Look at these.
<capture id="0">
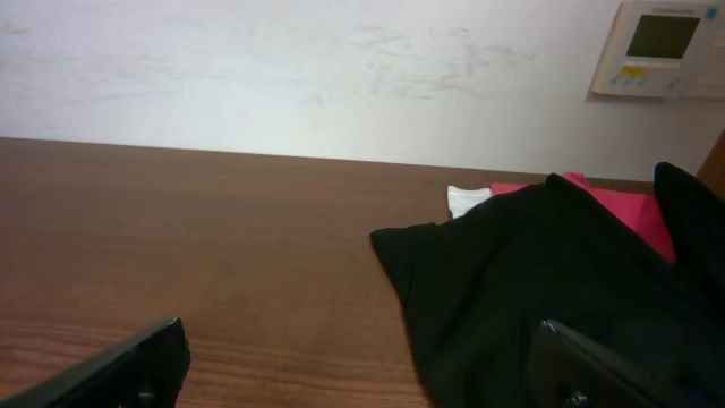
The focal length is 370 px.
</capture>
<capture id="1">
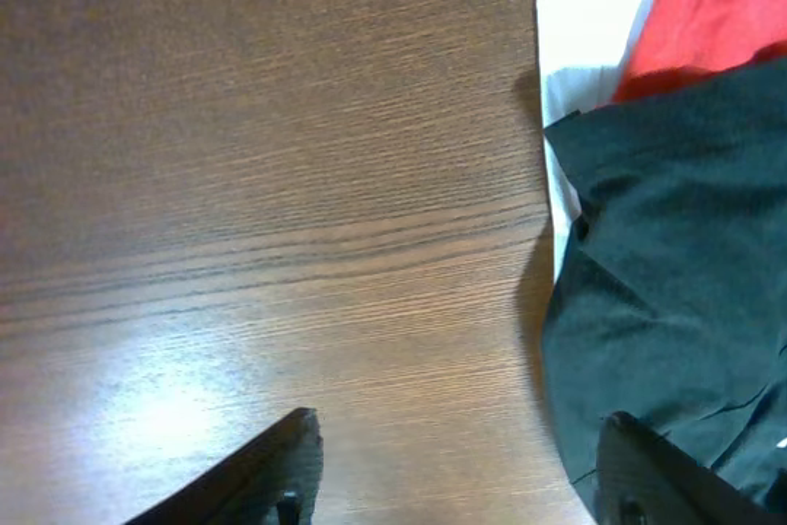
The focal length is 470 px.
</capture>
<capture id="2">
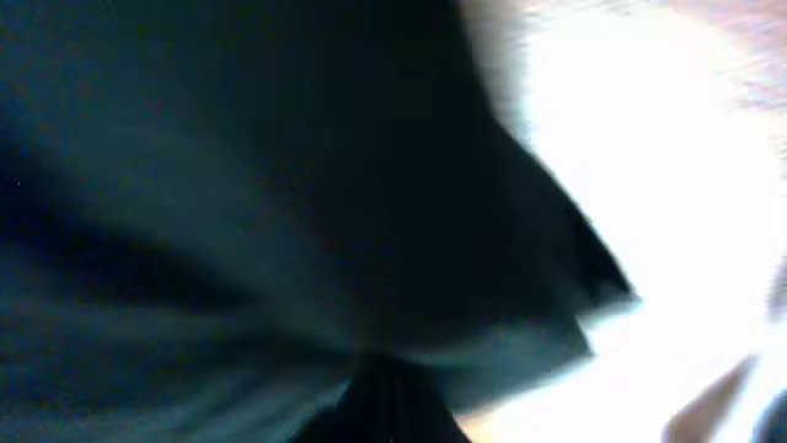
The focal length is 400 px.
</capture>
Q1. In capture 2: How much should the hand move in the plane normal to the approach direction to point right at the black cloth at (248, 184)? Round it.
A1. 2 centimeters left, 5 centimeters up.

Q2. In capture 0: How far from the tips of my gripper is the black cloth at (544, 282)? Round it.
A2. 32 centimeters.

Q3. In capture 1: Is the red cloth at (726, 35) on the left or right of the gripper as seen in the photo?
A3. Right.

